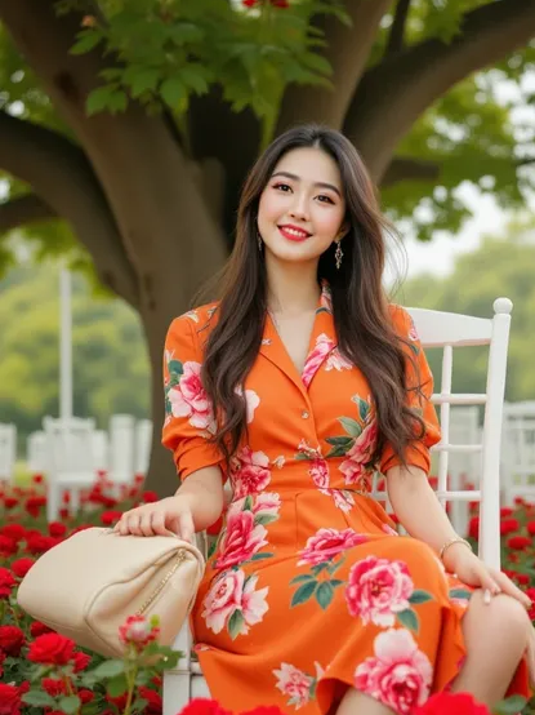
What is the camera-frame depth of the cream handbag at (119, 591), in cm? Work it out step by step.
Edges: (17, 592), (197, 592)
Actual size across the line of sight ~ 31.8 cm
Size in the image = 197 - 17 = 180 px
Focal length ~ 1270 px
Depth = focal length * actual size / size in the image = 1270 * 31.8 / 180 = 224.4 cm
